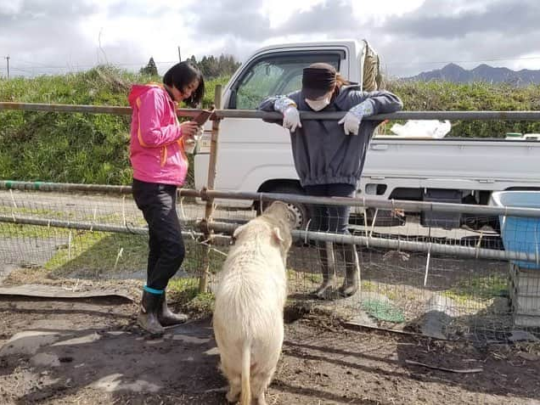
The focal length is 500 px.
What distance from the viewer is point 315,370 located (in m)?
3.37

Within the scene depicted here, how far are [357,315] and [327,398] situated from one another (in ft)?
3.90

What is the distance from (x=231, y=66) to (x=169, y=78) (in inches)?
510

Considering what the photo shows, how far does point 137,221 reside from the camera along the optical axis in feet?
23.7

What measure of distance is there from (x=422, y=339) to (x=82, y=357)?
250cm

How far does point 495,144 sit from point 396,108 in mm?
2749

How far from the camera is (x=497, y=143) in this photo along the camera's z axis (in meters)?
5.79

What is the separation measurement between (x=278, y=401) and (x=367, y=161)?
12.4 ft

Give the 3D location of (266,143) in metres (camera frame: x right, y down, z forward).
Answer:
(-0.05, -0.72, 6.15)

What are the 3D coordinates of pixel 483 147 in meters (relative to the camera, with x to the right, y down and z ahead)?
(2.51, -0.65, 5.84)

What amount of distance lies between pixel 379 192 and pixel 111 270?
334 cm

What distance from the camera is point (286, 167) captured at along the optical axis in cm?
610

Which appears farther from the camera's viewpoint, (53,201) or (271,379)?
(53,201)

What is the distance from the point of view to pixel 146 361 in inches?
137

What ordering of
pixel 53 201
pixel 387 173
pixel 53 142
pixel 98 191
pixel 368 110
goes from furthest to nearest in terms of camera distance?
pixel 53 142, pixel 53 201, pixel 387 173, pixel 98 191, pixel 368 110

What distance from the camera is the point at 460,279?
16.9 feet

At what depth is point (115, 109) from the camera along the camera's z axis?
4.51 metres

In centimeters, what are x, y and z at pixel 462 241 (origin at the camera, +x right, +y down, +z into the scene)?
(232, 47, 601)

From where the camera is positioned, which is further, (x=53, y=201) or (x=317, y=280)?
(x=53, y=201)

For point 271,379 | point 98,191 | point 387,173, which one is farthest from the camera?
point 387,173

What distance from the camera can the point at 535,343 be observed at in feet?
12.0

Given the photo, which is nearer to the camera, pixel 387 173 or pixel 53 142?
pixel 387 173

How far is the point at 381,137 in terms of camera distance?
6.22m
